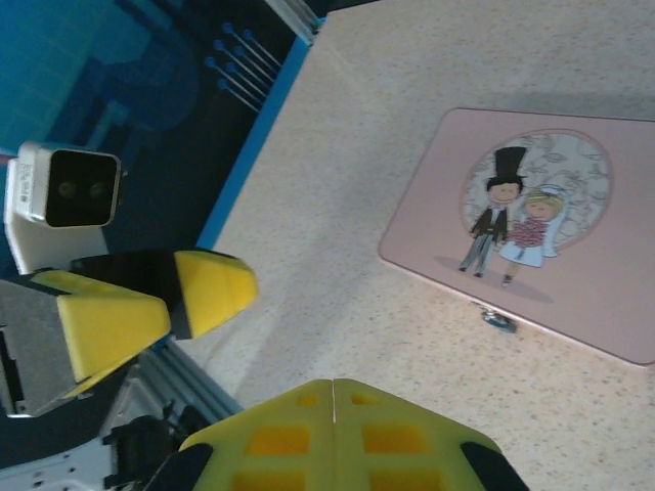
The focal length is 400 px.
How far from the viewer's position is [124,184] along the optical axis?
692 mm

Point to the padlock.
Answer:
[500,320]

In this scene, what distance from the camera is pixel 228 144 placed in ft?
2.651

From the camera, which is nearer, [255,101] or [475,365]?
[475,365]

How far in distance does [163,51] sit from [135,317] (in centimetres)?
66.7

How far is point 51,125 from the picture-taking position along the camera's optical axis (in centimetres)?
60.1

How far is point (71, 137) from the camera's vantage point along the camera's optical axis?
62.2 centimetres

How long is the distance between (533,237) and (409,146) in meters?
0.264

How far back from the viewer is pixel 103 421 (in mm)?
767

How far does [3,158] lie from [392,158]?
55.5 centimetres

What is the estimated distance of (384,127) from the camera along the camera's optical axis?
0.586 meters

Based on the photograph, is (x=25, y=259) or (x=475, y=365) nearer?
(x=25, y=259)

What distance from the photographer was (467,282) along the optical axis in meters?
0.341

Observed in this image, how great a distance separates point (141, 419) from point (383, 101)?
0.546 m

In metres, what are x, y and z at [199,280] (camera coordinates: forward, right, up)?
(0.249, -0.081, -0.019)

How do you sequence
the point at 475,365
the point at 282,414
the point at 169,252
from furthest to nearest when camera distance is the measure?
the point at 475,365 → the point at 169,252 → the point at 282,414

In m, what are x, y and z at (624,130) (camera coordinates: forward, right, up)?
(0.305, 0.228, 0.092)

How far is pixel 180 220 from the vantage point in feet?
2.553
